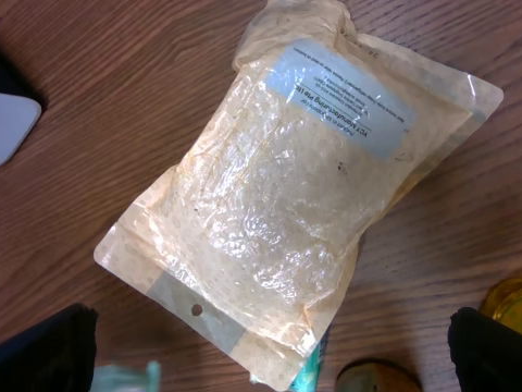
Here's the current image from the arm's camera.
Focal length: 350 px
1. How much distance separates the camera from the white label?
7.2 inches
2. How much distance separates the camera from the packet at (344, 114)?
7.4 inches
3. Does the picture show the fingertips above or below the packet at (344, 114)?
below
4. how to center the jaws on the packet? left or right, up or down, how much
right 1.3 inches, up 1.3 inches
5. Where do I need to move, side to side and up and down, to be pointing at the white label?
right 0.8 inches, up 1.9 inches
